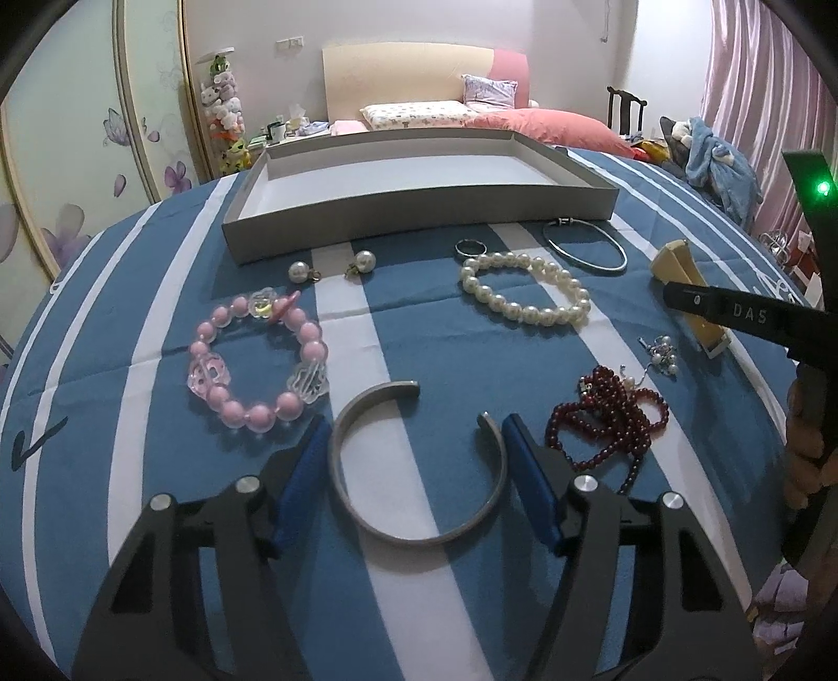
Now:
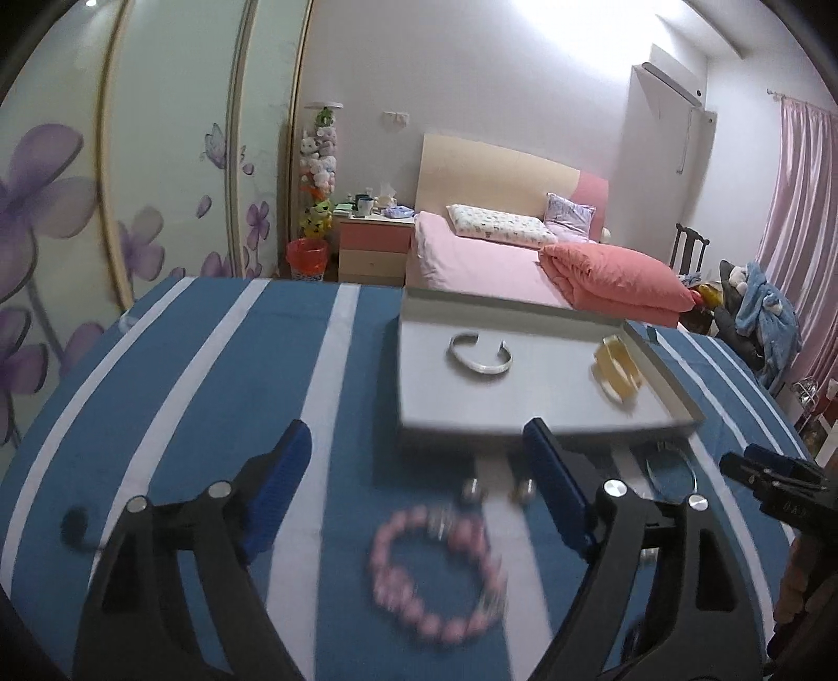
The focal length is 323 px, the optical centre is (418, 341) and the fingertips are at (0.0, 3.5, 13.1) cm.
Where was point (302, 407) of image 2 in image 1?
[169, 267]
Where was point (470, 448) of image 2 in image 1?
[308, 244]
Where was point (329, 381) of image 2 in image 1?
[195, 240]
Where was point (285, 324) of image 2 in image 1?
[169, 221]
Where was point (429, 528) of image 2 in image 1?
[251, 314]
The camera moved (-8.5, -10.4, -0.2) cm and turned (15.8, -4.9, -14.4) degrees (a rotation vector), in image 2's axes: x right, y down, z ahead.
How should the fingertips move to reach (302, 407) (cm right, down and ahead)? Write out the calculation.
Same point in image 1: (169, 267)
Lens distortion: too large to triangulate
Depth by eye ≈ 24.4 cm
Right of the camera ≈ -9.3 cm
Down from the camera ≈ 5.3 cm
From the fingertips = (right, down, depth) − fingertips = (-9.3, 5.3, 24.4) − (0.0, 3.5, 13.1) = (-9.3, 1.8, 11.3) cm
Between the fingers? no
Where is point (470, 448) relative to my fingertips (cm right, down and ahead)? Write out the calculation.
Same point in image 1: (308, 244)
Lens distortion: too large to triangulate
Depth by eye ≈ 21.8 cm
Right of the camera ≈ 3.7 cm
Down from the camera ≈ 7.6 cm
From the fingertips = (right, down, depth) − fingertips = (3.7, 7.6, 21.8) − (0.0, 3.5, 13.1) = (3.7, 4.1, 8.7) cm
Between the fingers? no
